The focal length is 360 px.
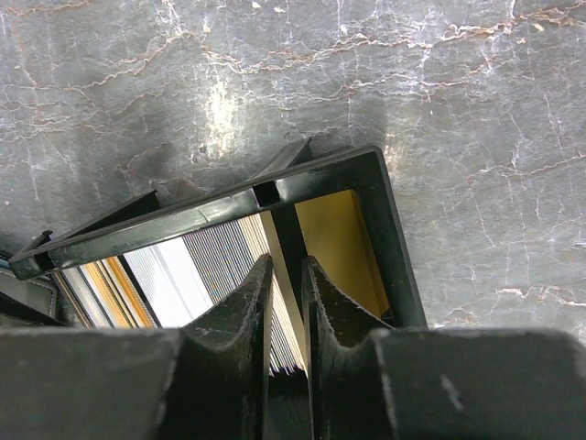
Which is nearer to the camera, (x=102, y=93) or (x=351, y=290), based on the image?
(x=351, y=290)

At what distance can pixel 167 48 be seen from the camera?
17.3cm

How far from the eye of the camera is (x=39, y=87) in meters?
0.19

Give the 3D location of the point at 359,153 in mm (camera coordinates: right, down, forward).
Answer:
(19, -19, 103)

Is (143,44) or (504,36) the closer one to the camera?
(504,36)

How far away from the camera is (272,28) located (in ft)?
0.53

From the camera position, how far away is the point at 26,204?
21.9 cm

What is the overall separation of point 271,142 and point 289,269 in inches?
2.64

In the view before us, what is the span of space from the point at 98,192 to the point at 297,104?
127 mm

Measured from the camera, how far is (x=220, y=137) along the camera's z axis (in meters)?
0.18

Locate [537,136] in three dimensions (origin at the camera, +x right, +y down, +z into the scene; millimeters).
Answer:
(111, -39, 161)

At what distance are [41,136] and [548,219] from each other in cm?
27.1

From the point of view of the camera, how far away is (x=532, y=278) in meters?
0.18

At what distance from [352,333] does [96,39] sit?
0.618ft

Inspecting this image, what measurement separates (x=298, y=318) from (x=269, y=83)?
0.11 meters

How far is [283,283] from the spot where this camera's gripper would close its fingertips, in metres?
0.01

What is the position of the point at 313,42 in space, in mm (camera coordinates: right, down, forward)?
(10, -81, 162)

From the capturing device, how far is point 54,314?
23.4 centimetres

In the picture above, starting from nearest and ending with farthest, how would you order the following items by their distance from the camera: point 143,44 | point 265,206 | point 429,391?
point 429,391
point 265,206
point 143,44

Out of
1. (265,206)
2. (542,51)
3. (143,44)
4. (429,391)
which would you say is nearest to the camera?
(429,391)

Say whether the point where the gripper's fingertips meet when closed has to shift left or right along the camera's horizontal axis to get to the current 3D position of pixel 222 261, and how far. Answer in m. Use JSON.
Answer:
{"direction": "left", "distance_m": 0.028}

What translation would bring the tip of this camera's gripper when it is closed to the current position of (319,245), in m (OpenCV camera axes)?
(0.014, -0.008, 0.000)

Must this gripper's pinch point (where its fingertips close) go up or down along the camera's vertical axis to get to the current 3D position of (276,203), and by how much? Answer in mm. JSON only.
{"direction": "up", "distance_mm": 23}

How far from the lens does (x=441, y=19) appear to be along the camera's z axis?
0.15m

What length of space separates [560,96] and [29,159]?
0.903 ft

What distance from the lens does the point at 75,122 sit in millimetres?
194
